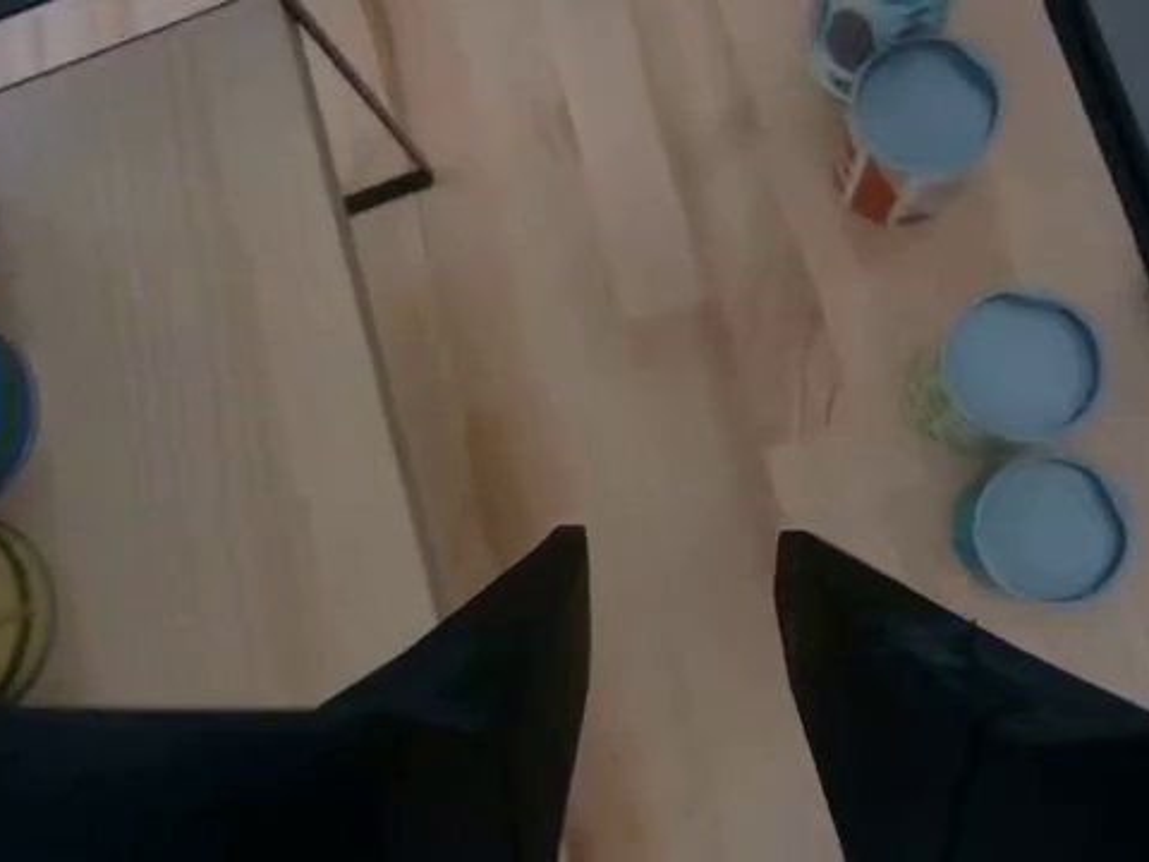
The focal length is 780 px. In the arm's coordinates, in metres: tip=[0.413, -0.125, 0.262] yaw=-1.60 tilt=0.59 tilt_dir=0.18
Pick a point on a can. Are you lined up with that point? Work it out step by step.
Can: at (922, 116)
Going straight down, the gripper lands at: (728, 601)
Offset right in the image ≈ 0.089 m
Offset up in the image ≈ 0.202 m
Image right, in the arm's axes = (cos(yaw), sin(yaw)) = (cos(-1.60), sin(-1.60)) = (-0.029, -1.000)
Image up, in the arm's axes = (-sin(yaw), cos(yaw)) = (1.000, -0.029)
Move = offset right · image right + offset up · image up = 0.089 · (-0.029, -1.000) + 0.202 · (1.000, -0.029) = (0.199, -0.095) m
New position = tip + move = (0.413, -0.125) + (0.199, -0.095) = (0.612, -0.220) m
Distance to move = √(0.199² + (-0.095)²) = 0.221 m
Lined up (within 0.02 m)? 0.221 ≥ 0.02, so no
